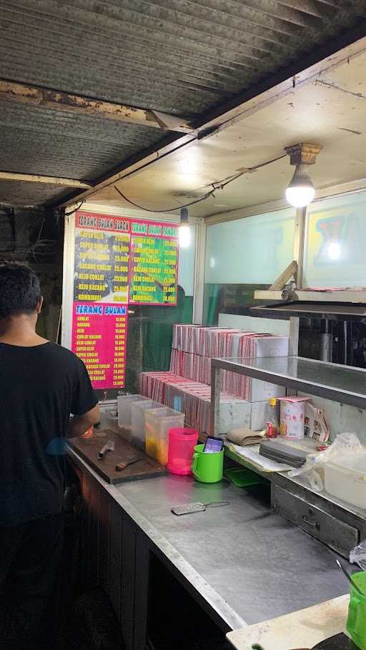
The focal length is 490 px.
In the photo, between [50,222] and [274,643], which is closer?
[274,643]

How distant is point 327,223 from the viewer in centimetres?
259

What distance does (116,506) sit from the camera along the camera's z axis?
210cm

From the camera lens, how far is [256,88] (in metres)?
1.46

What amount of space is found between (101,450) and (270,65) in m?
2.05

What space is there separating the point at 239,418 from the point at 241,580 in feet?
3.57

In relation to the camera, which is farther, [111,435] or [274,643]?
[111,435]

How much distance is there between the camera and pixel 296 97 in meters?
1.44

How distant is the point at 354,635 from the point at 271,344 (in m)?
1.67

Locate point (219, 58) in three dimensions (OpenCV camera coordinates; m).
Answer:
(0.10, -0.72, 1.32)

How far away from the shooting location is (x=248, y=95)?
58.7 inches

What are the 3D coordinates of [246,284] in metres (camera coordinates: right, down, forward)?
(0.43, -0.27, 3.26)

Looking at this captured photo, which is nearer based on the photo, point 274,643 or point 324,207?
point 274,643

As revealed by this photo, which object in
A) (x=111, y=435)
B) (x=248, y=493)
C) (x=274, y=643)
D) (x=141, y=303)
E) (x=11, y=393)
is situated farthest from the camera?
(x=141, y=303)

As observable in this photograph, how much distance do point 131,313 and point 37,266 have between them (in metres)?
0.78

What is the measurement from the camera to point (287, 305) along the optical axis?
203 centimetres

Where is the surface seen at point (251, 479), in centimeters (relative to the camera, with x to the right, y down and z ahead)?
(33, 74, 235)

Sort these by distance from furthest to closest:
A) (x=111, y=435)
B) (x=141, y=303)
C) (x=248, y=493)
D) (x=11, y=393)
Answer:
(x=141, y=303), (x=111, y=435), (x=248, y=493), (x=11, y=393)

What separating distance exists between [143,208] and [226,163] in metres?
1.19

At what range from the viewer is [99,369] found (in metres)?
3.48

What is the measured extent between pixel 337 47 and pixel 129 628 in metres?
2.22

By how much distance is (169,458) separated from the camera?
248 cm

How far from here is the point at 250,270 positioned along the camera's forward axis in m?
3.23
